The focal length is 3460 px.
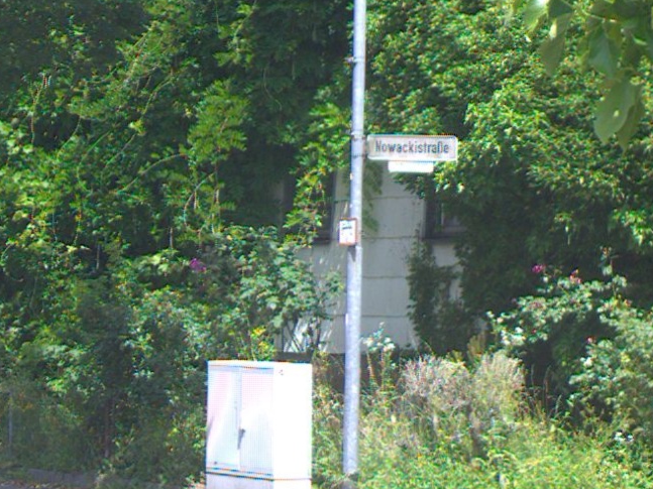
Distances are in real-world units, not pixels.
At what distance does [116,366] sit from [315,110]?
9.89ft

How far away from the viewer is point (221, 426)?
28.1 meters

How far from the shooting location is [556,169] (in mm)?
25617

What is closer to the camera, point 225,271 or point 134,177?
point 225,271

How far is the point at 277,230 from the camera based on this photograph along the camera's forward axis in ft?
104

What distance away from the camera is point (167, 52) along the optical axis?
31.7 meters

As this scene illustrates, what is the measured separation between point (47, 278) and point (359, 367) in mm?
3360

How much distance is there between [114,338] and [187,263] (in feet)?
8.48

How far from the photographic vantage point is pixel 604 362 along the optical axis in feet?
85.2

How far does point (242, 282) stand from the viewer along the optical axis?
27.7 metres

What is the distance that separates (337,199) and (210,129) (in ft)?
5.77

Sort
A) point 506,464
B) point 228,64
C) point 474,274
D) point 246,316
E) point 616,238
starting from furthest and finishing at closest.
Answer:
point 228,64 → point 474,274 → point 246,316 → point 616,238 → point 506,464

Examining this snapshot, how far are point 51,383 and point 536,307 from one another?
230 inches

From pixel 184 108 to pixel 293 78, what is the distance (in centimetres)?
149

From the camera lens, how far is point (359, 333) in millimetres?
31194

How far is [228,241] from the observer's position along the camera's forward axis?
32.1m

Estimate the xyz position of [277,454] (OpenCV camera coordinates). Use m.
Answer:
(-0.37, 1.57, 26.16)

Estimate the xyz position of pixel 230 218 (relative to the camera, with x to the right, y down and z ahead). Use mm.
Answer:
(-870, -234, 31317)

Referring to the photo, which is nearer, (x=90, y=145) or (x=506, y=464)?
(x=506, y=464)

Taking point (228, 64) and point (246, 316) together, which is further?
point (228, 64)

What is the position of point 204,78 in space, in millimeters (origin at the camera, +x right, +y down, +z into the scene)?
(-1122, -1510, 31716)

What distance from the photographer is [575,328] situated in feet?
84.0

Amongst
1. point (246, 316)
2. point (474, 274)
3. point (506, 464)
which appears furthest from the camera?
point (474, 274)
